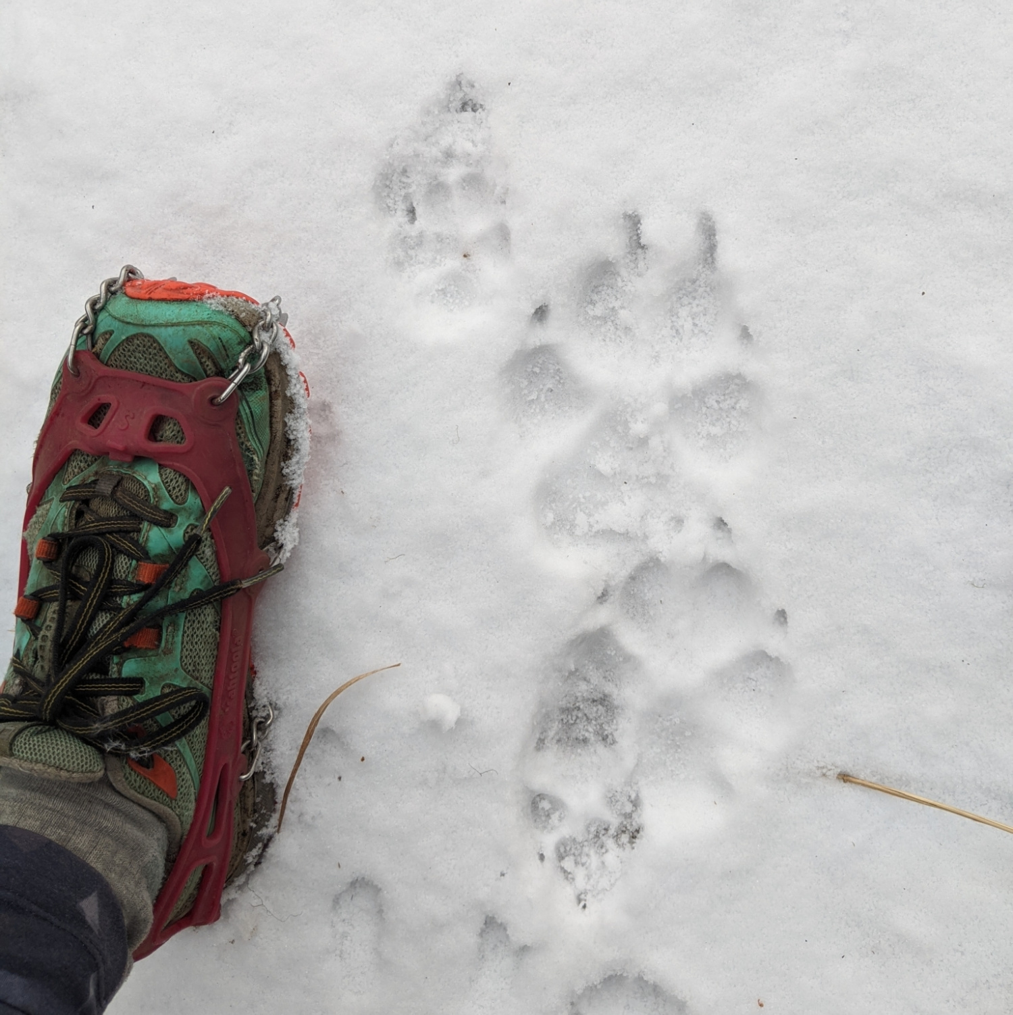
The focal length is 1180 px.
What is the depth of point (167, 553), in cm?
48.3
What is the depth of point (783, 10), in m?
0.502
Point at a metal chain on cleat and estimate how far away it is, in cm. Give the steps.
Location: (95, 307)
Edges: (67, 368), (129, 264)
Apparent span = sqrt((129 - 67)^2 + (368 - 264)^2) = 121 px
True span: about 5.0 cm
Depth = focal length * true span / apparent span = 1180 * 5.0 / 121 = 48.8 cm
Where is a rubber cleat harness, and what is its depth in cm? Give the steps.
Location: (234, 588)
Edges: (142, 374), (208, 918)
Apparent span = sqrt((208 - 142)^2 + (918 - 374)^2) = 548 px
True span: about 22.4 cm
Depth = focal length * true span / apparent span = 1180 * 22.4 / 548 = 48.2 cm
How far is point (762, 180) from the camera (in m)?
0.503
